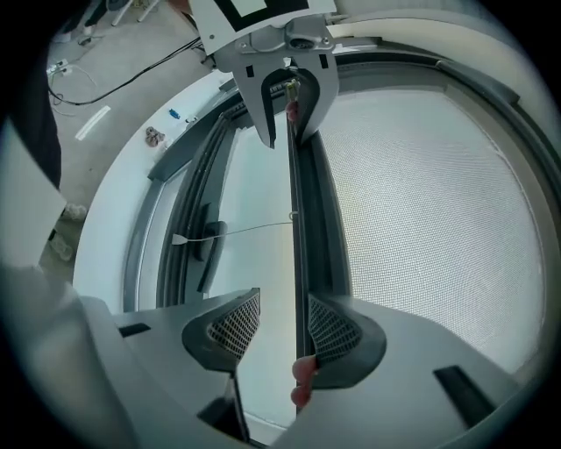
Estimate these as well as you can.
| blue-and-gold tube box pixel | Not found. |
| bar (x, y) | (295, 219) |
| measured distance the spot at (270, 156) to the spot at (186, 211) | 22 centimetres. |
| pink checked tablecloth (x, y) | Not in view. |
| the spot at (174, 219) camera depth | 22 centimetres. |
